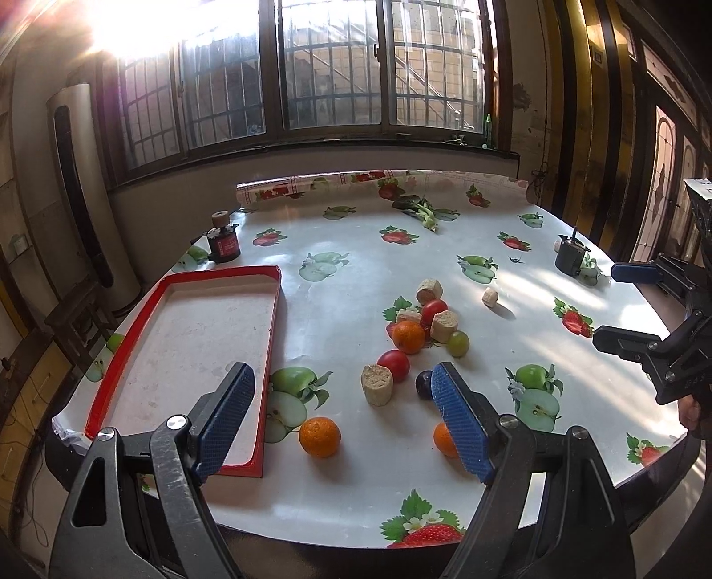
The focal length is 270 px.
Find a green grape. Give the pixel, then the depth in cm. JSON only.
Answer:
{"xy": [457, 344], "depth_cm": 27.4}

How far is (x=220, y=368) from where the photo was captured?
0.283 metres

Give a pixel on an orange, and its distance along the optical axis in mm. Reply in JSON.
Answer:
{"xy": [320, 436], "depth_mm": 195}

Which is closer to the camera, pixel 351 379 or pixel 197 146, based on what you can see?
pixel 351 379

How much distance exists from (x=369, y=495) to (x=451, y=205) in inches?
27.99

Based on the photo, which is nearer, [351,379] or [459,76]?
[351,379]

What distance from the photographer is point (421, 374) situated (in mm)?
247

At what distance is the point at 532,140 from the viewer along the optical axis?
1.116 m

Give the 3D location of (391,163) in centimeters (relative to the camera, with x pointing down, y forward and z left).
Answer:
(-69.3, 134.7, -26.4)

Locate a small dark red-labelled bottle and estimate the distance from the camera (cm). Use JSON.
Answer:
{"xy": [221, 237], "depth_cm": 46.8}

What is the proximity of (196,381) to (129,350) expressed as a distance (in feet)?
0.392

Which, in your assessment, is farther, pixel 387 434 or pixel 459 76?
pixel 459 76

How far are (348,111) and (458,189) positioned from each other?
106.3 cm

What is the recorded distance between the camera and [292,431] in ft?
0.739

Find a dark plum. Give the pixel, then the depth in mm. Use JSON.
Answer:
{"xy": [422, 385], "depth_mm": 239}

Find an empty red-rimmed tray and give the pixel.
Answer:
(268,318)

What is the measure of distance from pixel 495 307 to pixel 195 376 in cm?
40.1

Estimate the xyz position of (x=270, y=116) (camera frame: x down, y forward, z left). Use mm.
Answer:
(-1024, 1329, 421)

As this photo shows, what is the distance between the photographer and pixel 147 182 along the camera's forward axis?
1.418 meters

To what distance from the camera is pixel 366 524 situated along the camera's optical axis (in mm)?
152

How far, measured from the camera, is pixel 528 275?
0.406 meters

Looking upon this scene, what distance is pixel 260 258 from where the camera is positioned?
49.4 centimetres
